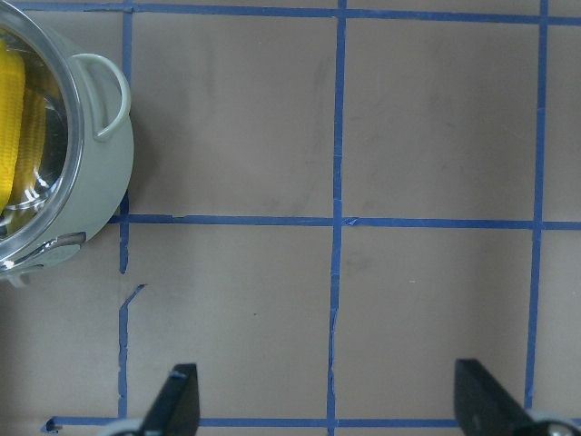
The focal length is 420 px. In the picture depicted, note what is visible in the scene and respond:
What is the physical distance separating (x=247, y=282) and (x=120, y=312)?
0.493 feet

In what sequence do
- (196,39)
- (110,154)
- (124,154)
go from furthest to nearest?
(196,39) → (124,154) → (110,154)

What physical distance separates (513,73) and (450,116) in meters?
0.088

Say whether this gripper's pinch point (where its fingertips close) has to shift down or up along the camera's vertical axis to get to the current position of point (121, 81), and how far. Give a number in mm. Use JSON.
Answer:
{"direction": "up", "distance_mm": 172}

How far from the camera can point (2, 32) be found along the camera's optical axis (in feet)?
1.213

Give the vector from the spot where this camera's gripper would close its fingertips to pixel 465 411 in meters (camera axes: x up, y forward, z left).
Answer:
(-0.005, -0.024, -0.044)

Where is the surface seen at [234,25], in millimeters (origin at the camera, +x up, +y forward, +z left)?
(218, 474, 64)

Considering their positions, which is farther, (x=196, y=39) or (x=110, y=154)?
(x=196, y=39)

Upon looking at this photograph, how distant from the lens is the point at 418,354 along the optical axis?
49.4 cm

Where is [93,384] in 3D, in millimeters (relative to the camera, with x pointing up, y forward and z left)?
(-191, 487, 229)

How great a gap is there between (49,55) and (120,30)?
0.481ft

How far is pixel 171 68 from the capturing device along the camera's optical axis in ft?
1.555

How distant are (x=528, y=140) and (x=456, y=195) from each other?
106 mm

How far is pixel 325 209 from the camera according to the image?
1.593 ft

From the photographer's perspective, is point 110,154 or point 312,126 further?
point 312,126

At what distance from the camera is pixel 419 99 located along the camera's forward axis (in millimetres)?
483

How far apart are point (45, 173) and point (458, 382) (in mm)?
439

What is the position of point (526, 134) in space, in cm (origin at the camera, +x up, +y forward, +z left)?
(9.8, 48.8, -27.2)

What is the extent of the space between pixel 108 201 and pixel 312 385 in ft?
1.002

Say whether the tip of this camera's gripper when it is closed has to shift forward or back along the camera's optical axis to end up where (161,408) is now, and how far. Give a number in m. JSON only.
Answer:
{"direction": "back", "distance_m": 0.044}

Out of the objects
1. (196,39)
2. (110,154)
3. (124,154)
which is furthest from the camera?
(196,39)

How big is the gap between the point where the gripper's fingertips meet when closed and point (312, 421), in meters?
0.381

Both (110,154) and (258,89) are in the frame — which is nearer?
(110,154)

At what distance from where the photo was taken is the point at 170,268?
1.588ft

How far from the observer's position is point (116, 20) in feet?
1.541

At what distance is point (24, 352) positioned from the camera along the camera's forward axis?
19.01 inches

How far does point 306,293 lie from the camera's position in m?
0.489
